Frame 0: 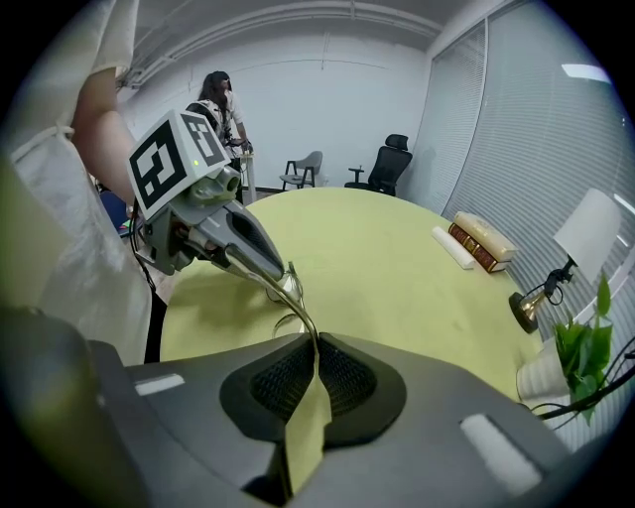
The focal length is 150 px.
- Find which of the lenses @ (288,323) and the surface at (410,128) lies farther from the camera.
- The surface at (410,128).
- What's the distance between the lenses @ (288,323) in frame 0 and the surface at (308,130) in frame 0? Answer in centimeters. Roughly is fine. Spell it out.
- Two hundred forty-seven centimetres.
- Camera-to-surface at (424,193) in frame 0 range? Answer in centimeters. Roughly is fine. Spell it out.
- One hundred twenty-six centimetres.
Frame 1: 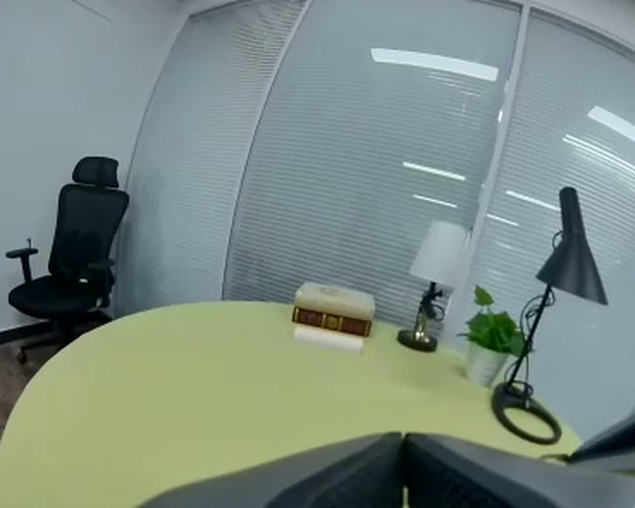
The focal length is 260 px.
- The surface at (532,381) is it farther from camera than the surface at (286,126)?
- No.
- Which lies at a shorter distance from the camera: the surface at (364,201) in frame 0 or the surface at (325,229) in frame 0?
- The surface at (325,229) in frame 0.
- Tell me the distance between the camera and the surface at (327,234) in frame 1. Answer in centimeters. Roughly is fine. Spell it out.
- One hundred thirteen centimetres.
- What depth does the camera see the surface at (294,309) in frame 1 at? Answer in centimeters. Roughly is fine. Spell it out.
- Seventy-three centimetres.
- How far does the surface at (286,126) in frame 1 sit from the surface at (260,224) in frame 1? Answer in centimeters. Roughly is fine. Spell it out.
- Forty-seven centimetres.
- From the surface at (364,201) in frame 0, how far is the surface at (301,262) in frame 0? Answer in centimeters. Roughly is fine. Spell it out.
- Forty-two centimetres.
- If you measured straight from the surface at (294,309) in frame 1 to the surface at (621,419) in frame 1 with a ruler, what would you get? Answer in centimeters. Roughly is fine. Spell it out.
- One hundred fifty-five centimetres.
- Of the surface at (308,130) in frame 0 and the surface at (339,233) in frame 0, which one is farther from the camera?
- The surface at (308,130) in frame 0.
